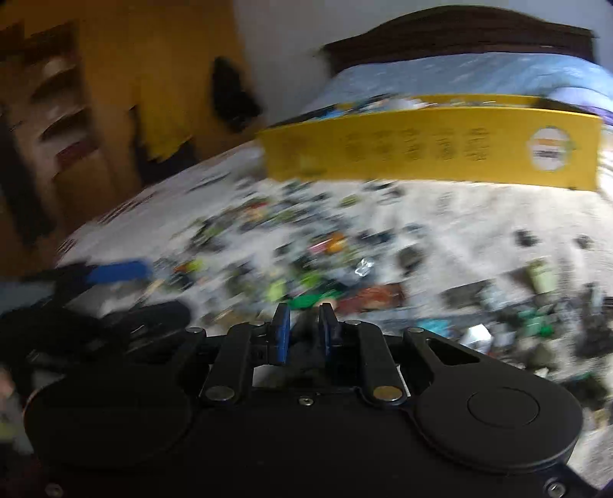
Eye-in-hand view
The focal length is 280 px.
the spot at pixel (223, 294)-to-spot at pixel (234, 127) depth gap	2.26 m
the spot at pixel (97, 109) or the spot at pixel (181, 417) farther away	the spot at pixel (97, 109)
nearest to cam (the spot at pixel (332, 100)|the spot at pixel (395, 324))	the spot at pixel (395, 324)
